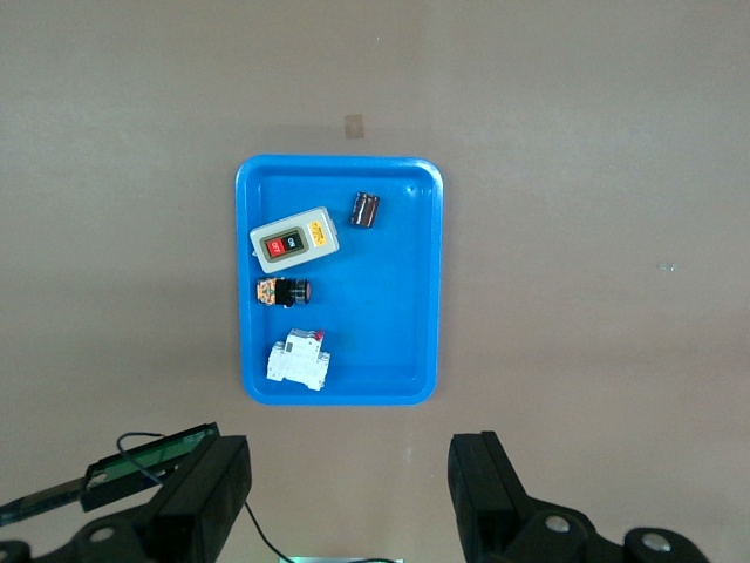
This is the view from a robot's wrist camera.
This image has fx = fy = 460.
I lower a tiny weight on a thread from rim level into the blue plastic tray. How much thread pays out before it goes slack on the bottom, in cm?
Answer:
3.1 cm
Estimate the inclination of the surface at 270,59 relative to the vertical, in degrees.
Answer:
90 degrees
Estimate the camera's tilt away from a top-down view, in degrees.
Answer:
10 degrees
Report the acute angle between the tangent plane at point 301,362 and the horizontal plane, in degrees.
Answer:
8 degrees
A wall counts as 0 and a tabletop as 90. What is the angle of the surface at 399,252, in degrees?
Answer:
90 degrees
